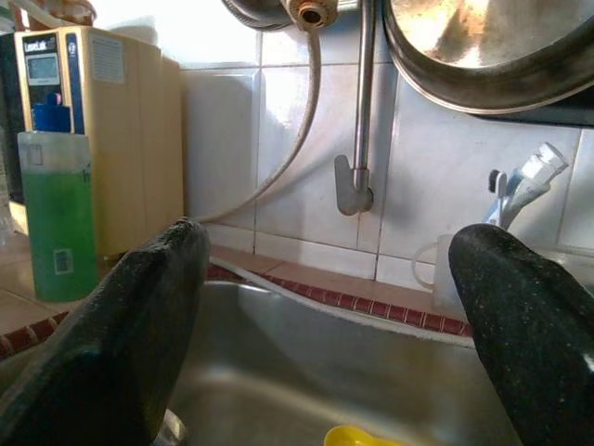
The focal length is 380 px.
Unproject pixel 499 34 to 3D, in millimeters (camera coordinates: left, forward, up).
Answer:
(-178, 324, 160)

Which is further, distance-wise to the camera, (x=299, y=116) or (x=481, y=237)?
(x=299, y=116)

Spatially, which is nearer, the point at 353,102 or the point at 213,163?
the point at 353,102

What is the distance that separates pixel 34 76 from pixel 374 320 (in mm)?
489

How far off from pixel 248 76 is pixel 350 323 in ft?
1.184

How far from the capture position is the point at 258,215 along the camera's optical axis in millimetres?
552

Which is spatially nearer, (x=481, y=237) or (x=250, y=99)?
(x=481, y=237)

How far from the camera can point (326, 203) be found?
502 mm

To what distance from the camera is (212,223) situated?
591 millimetres

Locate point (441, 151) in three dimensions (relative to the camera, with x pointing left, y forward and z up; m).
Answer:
(-0.167, 0.428, 0.076)

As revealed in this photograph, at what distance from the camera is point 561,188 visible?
0.382 m

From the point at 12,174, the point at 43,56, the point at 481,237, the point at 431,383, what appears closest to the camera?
the point at 481,237

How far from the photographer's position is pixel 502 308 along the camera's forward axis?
0.077 m

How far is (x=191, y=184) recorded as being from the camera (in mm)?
596

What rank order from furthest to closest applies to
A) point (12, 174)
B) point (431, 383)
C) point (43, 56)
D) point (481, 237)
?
point (12, 174)
point (43, 56)
point (431, 383)
point (481, 237)

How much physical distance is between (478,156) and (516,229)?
3.54 inches

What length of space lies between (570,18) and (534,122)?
0.111 metres

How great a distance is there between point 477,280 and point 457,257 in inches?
0.47

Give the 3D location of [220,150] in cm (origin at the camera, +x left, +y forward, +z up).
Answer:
(11.4, 56.4, 10.1)

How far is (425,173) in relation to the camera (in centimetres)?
43.9

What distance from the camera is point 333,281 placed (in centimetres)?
48.2

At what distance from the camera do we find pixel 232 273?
0.495 meters

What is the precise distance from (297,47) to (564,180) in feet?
1.142
